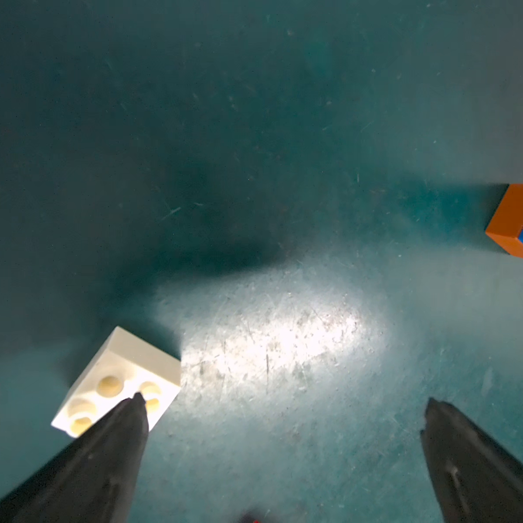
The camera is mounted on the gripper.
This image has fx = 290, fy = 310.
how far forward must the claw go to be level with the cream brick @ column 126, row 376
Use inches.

0.5

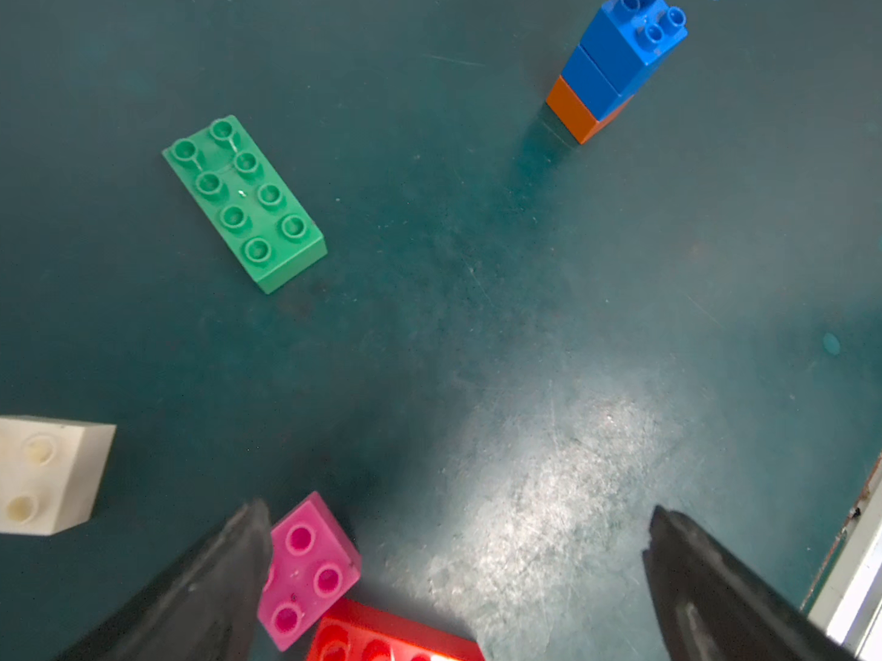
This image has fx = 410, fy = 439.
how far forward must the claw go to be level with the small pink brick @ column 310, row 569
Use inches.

0.9

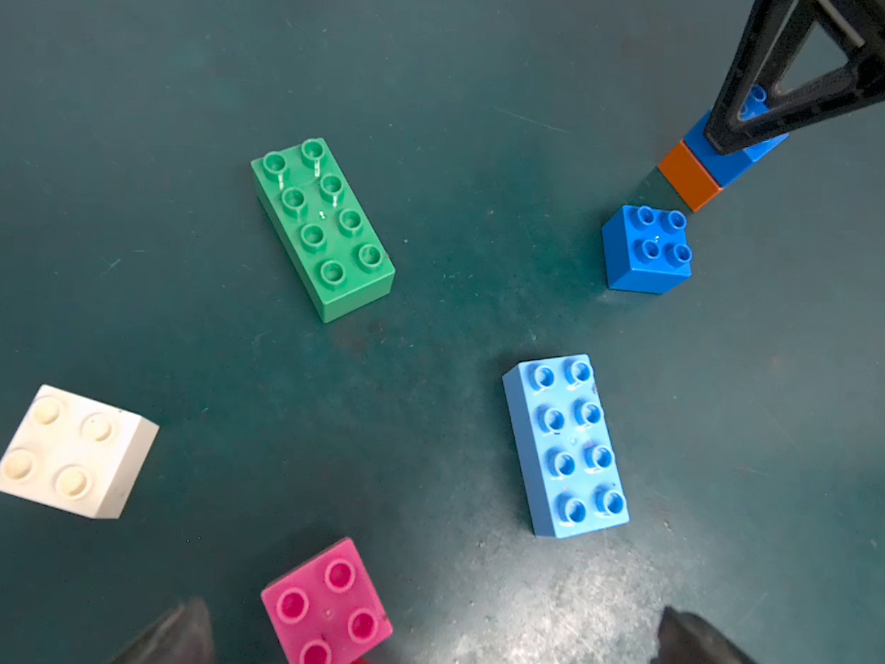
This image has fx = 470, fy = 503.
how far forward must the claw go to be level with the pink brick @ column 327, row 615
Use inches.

1.5

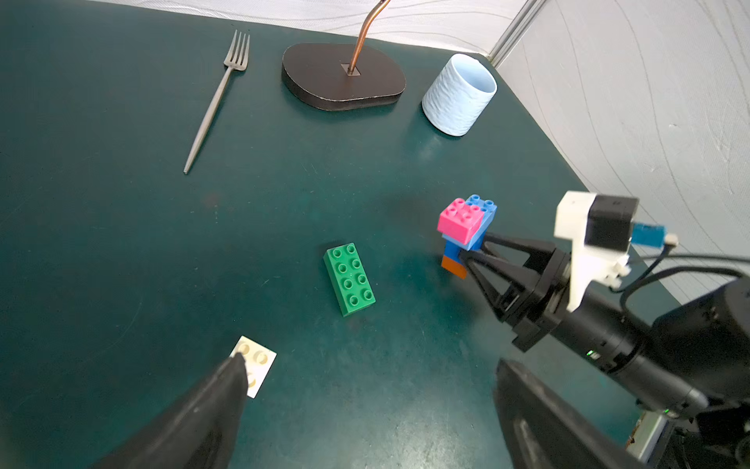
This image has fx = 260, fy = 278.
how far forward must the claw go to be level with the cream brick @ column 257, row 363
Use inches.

2.9

